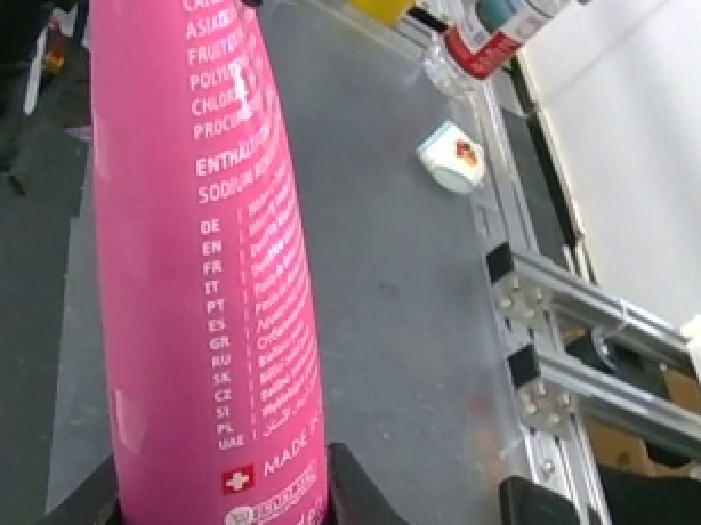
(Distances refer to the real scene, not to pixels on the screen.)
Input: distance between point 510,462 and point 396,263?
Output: 17.9 cm
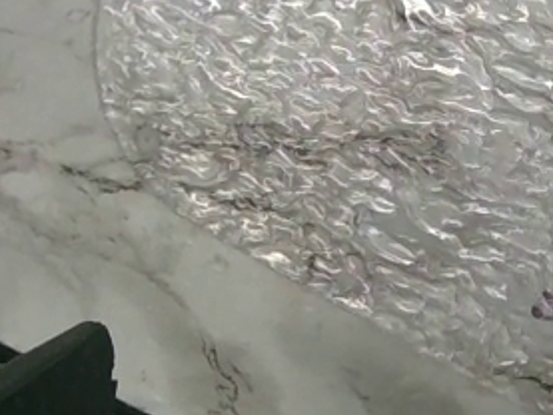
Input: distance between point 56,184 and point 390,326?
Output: 11.9 cm
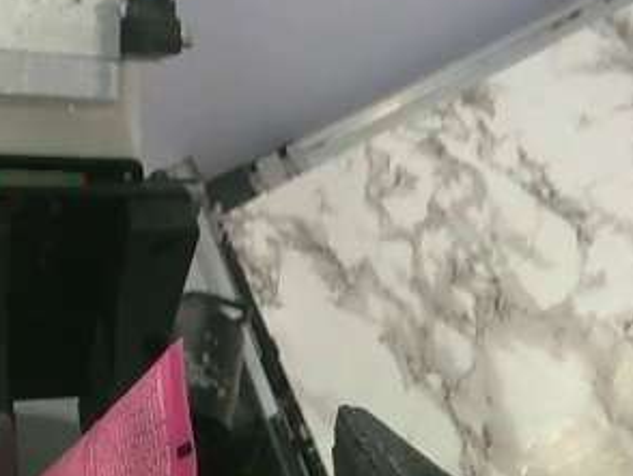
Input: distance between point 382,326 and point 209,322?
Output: 16.2 cm
